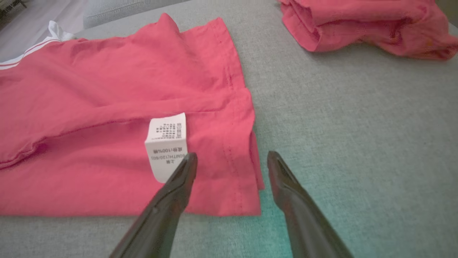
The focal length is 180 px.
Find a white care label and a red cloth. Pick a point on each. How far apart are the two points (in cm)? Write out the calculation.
White care label: at (166, 145), depth: about 11.2 cm
Red cloth: at (86, 90), depth: about 17.9 cm
Offset across the image: about 12.2 cm
Depth offset = 17.9 - 11.2 = 6.7 cm
Straight-line distance = sqrt(offset across the image^2 + depth offset^2) = sqrt(12.2^2 + 6.7^2) = 13.9 cm
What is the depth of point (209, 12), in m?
0.253
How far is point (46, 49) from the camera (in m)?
0.228
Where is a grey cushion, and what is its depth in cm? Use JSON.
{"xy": [356, 105], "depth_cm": 14.8}
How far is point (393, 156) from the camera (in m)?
0.126
